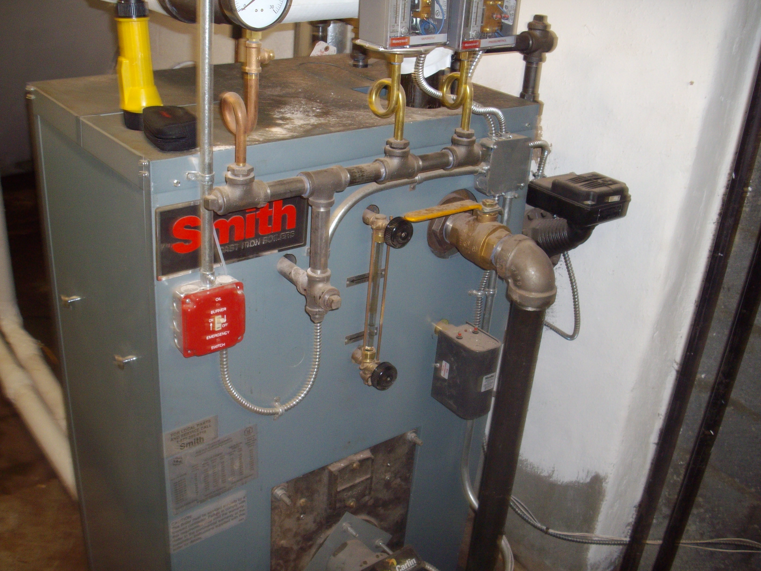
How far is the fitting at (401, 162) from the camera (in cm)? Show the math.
Endpoints: (393, 137), (393, 180)
Actual span ~ 6.5 cm
Span in the image = 180 - 137 = 43 px
Focal length ~ 810 px
Distance from the camera = focal length * actual span / span in the image = 810 * 6.5 / 43 = 122.4 cm
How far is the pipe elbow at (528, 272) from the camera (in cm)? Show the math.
Endpoints: (510, 234), (542, 310)
Actual span ~ 14.0 cm
Span in the image = sqrt((542 - 510)**2 + (310 - 234)**2) = 82 px
Distance from the camera = focal length * actual span / span in the image = 810 * 14.0 / 82 = 138.3 cm
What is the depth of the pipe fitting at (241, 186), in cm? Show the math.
Endpoints: (204, 196), (270, 196)
Actual span ~ 8.7 cm
Span in the image = 270 - 204 = 66 px
Distance from the camera = focal length * actual span / span in the image = 810 * 8.7 / 66 = 106.8 cm
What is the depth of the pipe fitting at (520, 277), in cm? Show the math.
Endpoints: (510, 234), (543, 310)
Actual span ~ 14.0 cm
Span in the image = sqrt((543 - 510)**2 + (310 - 234)**2) = 83 px
Distance from the camera = focal length * actual span / span in the image = 810 * 14.0 / 83 = 136.6 cm
